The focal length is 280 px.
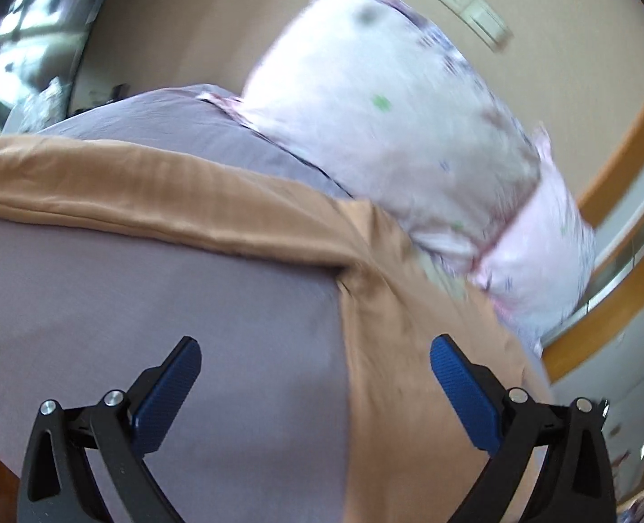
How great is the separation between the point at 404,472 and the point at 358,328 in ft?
0.39

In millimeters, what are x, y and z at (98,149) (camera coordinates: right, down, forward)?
(-167, -84, 144)

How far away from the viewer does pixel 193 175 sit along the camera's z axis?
0.649 ft

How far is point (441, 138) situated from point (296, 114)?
0.21m

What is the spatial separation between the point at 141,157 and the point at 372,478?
27.7cm

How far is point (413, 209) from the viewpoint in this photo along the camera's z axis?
408 mm

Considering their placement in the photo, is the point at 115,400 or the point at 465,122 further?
the point at 465,122

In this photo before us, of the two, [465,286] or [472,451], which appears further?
[465,286]

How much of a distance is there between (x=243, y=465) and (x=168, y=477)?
0.124 feet

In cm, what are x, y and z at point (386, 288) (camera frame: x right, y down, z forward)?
(6.2, 2.5, 26.2)

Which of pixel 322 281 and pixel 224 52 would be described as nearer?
pixel 322 281

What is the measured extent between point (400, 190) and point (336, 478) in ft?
1.20

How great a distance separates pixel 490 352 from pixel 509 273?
216mm

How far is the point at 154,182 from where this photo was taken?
172 millimetres

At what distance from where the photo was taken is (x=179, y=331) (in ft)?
0.43

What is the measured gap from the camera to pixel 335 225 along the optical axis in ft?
0.97

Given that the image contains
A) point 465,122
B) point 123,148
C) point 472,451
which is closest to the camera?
point 123,148

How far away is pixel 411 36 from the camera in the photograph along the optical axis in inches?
11.93

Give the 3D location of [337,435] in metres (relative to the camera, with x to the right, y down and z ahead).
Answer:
(0.010, 0.106, 0.145)

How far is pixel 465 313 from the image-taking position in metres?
0.42

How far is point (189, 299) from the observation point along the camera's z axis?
14.9cm

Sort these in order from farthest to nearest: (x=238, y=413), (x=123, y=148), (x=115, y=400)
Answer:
1. (x=123, y=148)
2. (x=238, y=413)
3. (x=115, y=400)

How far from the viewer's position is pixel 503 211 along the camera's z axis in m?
0.45
